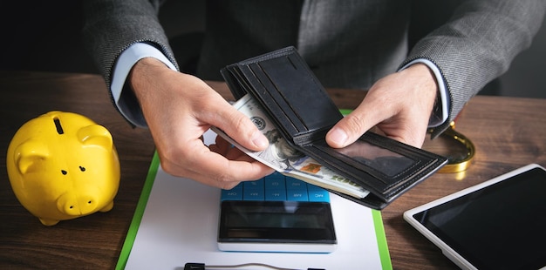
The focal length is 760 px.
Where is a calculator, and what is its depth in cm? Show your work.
Location: (276, 217)
Endpoints: (220, 215), (332, 219)
Apparent size = √((332 − 220)² + (219 − 215)²) = 112 px
Physical size ≈ 9.9 cm
Depth = focal length × physical size / apparent size = 760 × 9.9 / 112 = 67.2 cm
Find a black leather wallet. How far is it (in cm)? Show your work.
Location: (318, 117)
Endpoints: (236, 63), (411, 186)
Apparent size = √((411 − 236)² + (186 − 63)²) = 214 px
Physical size ≈ 19.1 cm
Depth = focal length × physical size / apparent size = 760 × 19.1 / 214 = 67.8 cm
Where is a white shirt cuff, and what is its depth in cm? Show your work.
Location: (125, 71)
Endpoints: (121, 113), (142, 43)
Apparent size = √((142 − 121)² + (113 − 43)²) = 73 px
Physical size ≈ 7.3 cm
Depth = focal length × physical size / apparent size = 760 × 7.3 / 73 = 76.0 cm
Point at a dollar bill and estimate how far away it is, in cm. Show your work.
Location: (288, 153)
Endpoints: (234, 106), (363, 197)
Apparent size = √((363 − 234)² + (197 − 106)²) = 158 px
Physical size ≈ 13.8 cm
Depth = focal length × physical size / apparent size = 760 × 13.8 / 158 = 66.4 cm
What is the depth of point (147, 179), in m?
0.724
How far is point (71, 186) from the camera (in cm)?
63.1
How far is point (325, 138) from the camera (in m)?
0.674
